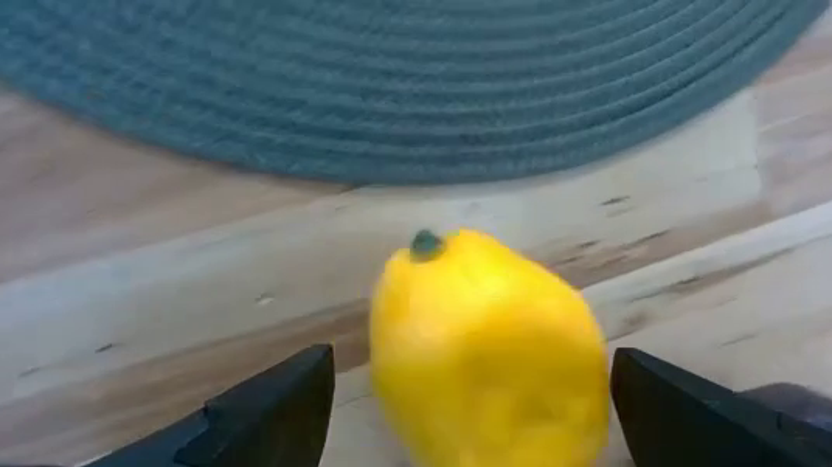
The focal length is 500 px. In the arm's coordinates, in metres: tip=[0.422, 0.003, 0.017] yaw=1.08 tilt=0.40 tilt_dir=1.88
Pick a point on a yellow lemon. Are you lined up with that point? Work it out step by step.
Yellow lemon: pixel (491, 373)
Spot straight below the gripper: (484, 371)
Error right in the picture ≈ -0.001 m
Error up in the picture ≈ 0.002 m
Picture right, in the arm's axes = (cos(yaw), sin(yaw)) = (cos(1.08), sin(1.08)) = (0.471, 0.882)
Picture up, in the arm's axes = (-sin(yaw), cos(yaw)) = (-0.882, 0.471)
Move = error right × picture right + error up × picture up = -0.001 × (0.471, 0.882) + 0.002 × (-0.882, 0.471) = (-0.002, 0.000) m
Target = tip + move = (0.422, 0.003) + (-0.002, 0.000) = (0.420, 0.003) m
Distance to move = √((-0.002)² + 0.000²) = 0.002 m
Lined up (within 0.02 m)? 0.002 < 0.02, so yes
